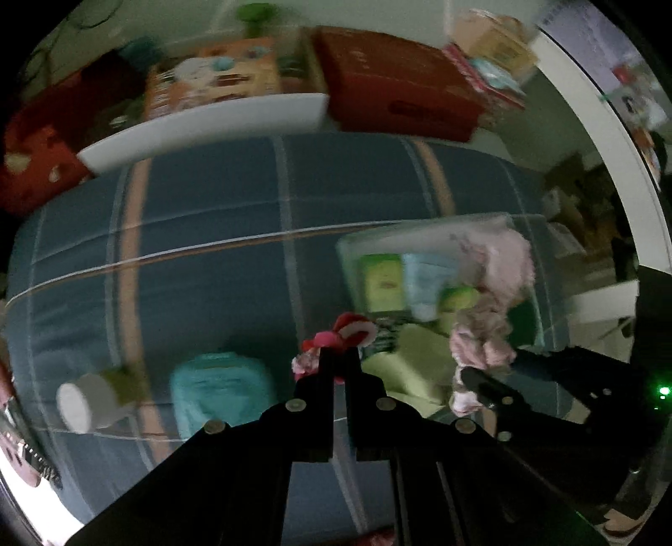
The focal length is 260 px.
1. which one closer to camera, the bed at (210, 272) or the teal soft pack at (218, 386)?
The teal soft pack.
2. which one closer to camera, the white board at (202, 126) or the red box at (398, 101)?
The white board.
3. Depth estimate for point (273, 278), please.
About 27.6 cm.
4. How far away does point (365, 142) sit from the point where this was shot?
About 34.0 cm.
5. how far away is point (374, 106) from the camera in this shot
About 37.2 cm.
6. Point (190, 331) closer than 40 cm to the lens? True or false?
True.
